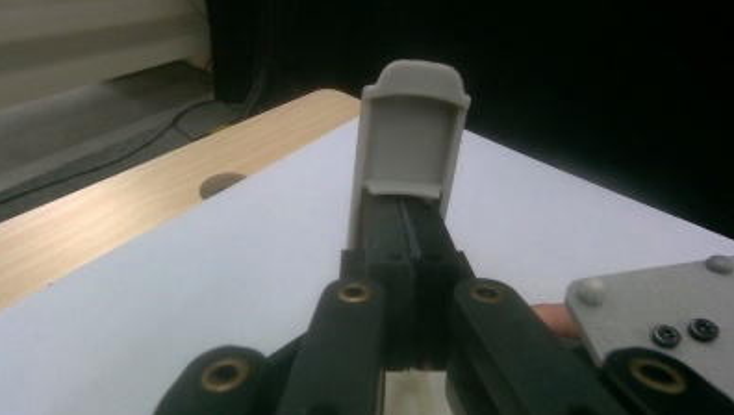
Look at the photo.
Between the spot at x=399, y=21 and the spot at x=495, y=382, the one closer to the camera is the spot at x=495, y=382.
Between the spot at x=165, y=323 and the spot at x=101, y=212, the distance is 15 centimeters.
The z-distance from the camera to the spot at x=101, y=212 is 32 centimeters.
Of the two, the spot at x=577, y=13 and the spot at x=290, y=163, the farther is the spot at x=577, y=13.
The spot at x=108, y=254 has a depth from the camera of 27 centimeters.
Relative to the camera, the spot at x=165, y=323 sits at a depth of 24 centimeters.
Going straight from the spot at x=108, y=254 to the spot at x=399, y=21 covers 78 centimeters.
